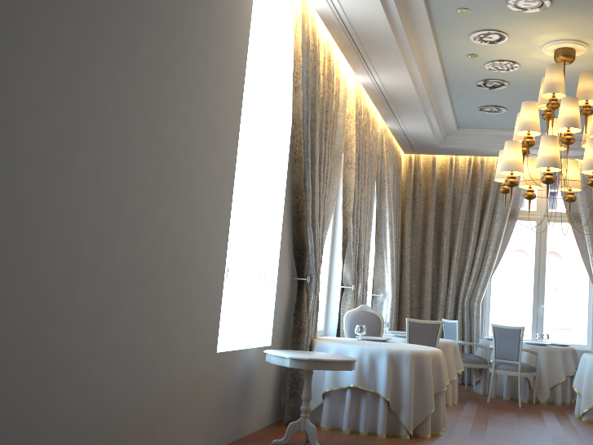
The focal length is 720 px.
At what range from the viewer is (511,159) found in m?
7.68

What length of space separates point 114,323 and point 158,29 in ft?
5.94

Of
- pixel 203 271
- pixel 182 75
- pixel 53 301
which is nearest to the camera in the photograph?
pixel 53 301

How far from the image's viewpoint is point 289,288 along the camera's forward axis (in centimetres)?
753

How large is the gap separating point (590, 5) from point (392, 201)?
17.5 ft

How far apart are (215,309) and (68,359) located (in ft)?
6.33

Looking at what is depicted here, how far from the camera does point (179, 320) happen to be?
5.05 meters

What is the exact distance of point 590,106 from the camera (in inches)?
311

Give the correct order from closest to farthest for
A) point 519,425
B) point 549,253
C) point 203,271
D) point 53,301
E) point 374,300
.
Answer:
1. point 53,301
2. point 203,271
3. point 519,425
4. point 374,300
5. point 549,253

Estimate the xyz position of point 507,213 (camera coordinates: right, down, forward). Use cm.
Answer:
(375, -17, 1268)

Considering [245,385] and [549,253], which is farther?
[549,253]

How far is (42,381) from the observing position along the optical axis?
360 cm

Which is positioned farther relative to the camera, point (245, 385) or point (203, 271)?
point (245, 385)

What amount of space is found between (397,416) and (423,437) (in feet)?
1.16

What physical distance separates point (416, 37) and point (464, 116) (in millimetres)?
3655

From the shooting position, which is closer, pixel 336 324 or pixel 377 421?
pixel 377 421

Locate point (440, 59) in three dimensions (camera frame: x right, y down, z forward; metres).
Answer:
(1.79, -2.03, 8.88)

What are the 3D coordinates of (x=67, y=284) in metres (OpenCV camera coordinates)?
(-1.17, 0.31, 3.75)

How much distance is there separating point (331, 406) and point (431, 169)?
277 inches

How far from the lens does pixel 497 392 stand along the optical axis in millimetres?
11053

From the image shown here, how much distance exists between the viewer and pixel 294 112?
7.19m

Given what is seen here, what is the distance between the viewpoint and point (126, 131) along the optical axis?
4199 millimetres

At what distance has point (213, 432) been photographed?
227 inches
